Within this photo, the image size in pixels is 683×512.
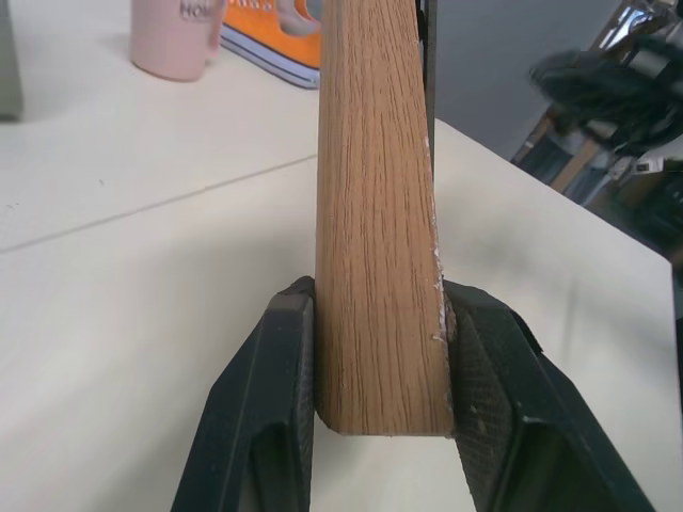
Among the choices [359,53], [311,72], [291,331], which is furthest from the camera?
[311,72]

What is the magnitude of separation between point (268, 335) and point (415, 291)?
0.031 metres

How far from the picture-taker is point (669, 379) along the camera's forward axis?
35.1 cm

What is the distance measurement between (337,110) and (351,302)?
50 mm

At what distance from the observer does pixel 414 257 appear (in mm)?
88

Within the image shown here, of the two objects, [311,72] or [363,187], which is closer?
[363,187]

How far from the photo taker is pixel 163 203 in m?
0.284

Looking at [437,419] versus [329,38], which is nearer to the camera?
[437,419]

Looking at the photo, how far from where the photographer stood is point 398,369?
0.080 m

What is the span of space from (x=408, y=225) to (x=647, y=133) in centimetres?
21.3

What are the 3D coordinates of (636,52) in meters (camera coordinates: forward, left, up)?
(0.207, -0.149, 0.104)

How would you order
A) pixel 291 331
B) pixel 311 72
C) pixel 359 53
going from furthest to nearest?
pixel 311 72 > pixel 359 53 > pixel 291 331

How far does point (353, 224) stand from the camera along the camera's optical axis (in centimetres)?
9.2

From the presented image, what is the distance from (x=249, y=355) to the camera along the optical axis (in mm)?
70

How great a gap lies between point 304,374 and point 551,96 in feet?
0.692

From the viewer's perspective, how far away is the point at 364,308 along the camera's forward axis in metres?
0.085

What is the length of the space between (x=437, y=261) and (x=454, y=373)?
0.076 ft

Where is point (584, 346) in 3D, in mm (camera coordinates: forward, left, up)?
(342, -201, -72)

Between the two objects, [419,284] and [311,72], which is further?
[311,72]

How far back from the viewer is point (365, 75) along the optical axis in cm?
10.8

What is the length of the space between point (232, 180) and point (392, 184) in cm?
25.8

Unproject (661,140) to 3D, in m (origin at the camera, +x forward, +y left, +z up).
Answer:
(0.229, -0.178, 0.066)

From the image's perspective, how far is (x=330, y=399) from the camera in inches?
3.21
